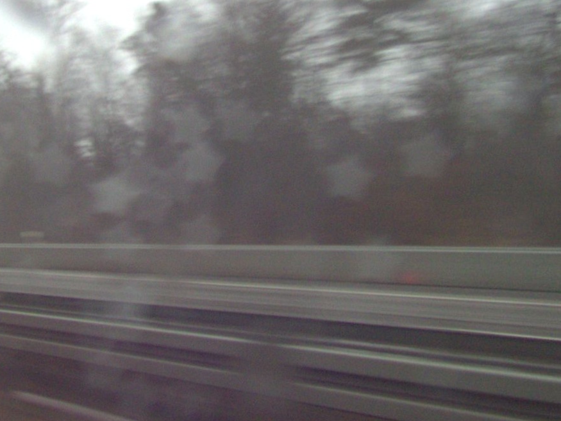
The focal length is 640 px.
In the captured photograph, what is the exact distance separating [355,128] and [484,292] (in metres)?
37.0

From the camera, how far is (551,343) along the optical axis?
3.71 m

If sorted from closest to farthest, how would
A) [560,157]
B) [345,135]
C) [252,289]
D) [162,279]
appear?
[252,289] → [162,279] → [560,157] → [345,135]

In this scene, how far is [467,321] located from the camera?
3658mm

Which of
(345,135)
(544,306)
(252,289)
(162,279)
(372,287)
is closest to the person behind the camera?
(544,306)

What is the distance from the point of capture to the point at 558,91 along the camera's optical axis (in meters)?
31.4

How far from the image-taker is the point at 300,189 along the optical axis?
3.71 meters

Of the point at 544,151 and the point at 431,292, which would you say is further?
the point at 544,151

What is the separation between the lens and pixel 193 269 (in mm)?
4180

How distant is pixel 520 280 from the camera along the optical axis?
10.5 ft

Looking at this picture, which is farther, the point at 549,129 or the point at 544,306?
the point at 549,129

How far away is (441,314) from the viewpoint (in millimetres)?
3603

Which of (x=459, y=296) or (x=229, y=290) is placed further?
(x=229, y=290)

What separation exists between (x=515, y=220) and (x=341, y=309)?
1041 mm

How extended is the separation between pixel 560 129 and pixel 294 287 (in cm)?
3072

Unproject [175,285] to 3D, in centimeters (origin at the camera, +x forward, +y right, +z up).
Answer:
(421, -70, -49)

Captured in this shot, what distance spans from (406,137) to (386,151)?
3.59 meters

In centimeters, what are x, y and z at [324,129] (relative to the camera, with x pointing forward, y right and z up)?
(3852, 236, 455)

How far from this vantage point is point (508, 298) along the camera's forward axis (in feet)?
10.9

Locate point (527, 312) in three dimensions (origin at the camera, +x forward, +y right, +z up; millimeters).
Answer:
(3457, 1190, -491)

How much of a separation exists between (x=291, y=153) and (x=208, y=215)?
34592 millimetres

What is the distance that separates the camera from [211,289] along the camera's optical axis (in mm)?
4050

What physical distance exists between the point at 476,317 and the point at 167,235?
1.97 metres
